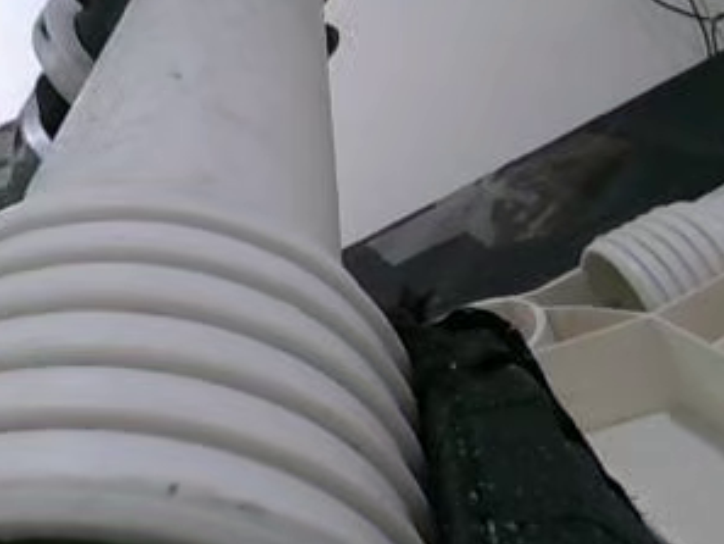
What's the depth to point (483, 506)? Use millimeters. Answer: Around 65 mm.
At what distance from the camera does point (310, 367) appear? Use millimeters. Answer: Around 67 mm.
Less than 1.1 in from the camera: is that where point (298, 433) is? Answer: Nope.
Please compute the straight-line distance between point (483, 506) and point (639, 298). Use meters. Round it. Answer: Around 0.28 m.
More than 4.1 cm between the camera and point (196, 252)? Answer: Yep.
